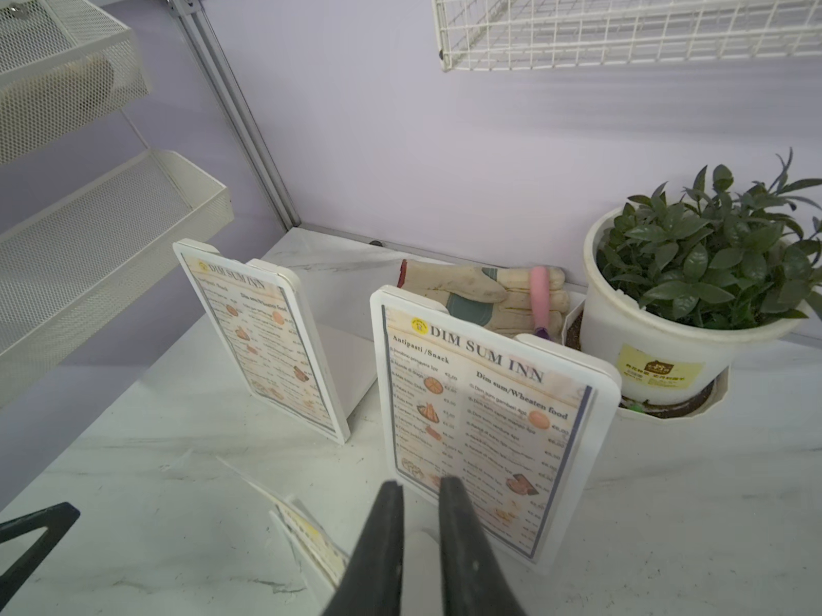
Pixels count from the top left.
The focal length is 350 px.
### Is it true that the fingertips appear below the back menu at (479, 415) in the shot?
yes

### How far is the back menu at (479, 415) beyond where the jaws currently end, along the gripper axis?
12.7 cm

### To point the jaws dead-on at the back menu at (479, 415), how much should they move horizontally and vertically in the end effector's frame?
right by 4.4 cm; down by 9.2 cm

